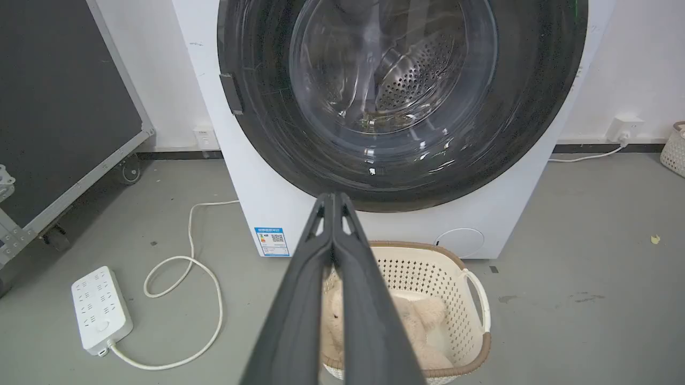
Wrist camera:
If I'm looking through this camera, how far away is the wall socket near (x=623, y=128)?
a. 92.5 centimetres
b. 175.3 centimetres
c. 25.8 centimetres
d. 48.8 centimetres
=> a
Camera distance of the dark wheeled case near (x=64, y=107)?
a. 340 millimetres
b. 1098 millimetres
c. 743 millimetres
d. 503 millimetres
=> c
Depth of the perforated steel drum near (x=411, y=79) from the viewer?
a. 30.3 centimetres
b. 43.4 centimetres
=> b
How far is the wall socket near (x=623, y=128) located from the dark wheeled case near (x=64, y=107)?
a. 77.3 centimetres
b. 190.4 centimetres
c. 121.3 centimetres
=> b
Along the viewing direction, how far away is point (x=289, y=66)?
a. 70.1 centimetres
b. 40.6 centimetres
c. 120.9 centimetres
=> b
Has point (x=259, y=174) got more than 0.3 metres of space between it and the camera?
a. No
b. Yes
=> b
